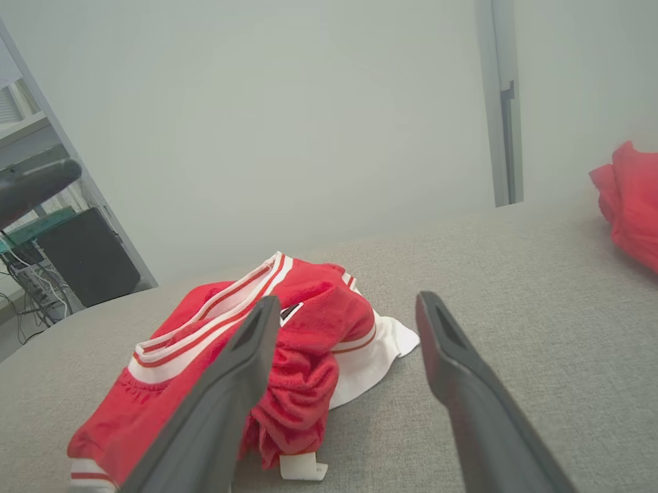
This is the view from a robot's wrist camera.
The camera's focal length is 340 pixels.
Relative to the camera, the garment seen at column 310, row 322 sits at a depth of 19.3 cm.
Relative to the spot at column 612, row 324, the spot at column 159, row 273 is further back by 75.9 cm.
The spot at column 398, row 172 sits 76.4 cm from the camera.
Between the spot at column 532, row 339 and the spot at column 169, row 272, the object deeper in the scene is the spot at column 169, row 272.
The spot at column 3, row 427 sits 34.8 cm from the camera.
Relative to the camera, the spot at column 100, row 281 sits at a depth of 162.1 cm.
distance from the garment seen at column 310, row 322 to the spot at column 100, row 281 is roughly 178.3 cm
